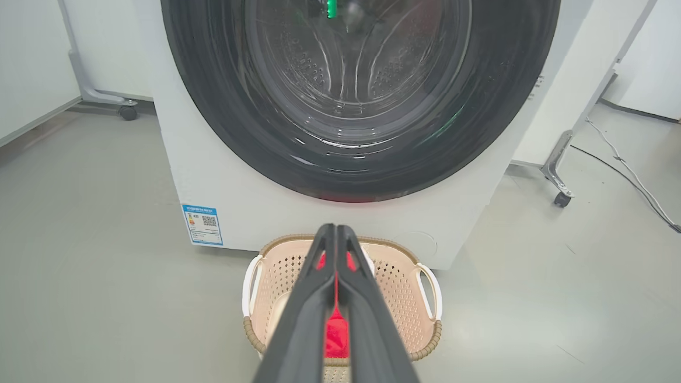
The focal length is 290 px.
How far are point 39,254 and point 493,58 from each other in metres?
0.834

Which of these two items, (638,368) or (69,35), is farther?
(69,35)

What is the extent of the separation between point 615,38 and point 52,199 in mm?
1560

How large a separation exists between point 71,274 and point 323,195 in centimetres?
48.5

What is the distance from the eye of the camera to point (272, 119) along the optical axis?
0.413 meters

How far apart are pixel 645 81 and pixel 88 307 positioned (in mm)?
3657

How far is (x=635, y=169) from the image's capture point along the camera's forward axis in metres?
1.371

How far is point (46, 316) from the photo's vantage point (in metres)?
0.439

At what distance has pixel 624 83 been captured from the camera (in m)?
2.342

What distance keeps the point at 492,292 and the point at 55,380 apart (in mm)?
779

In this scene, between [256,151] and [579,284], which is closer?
[256,151]

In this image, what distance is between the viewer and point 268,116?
410mm

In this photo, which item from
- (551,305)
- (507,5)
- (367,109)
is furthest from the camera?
(551,305)

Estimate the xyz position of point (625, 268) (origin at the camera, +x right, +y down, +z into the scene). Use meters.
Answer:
(0.792, 0.214, 0.766)

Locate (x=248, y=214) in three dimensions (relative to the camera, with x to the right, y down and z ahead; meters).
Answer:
(-0.168, 0.043, 0.524)

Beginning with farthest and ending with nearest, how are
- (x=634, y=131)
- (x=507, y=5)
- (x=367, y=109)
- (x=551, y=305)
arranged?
1. (x=634, y=131)
2. (x=551, y=305)
3. (x=367, y=109)
4. (x=507, y=5)

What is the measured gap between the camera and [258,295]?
41.6 cm

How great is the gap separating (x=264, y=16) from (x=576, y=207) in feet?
3.781

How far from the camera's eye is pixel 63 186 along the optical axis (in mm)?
664

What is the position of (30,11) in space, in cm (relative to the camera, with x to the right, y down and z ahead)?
(-75.0, -43.6, 62.8)

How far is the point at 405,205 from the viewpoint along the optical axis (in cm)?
50.5

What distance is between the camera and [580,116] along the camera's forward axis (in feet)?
3.124

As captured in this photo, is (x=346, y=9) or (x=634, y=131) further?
(x=634, y=131)
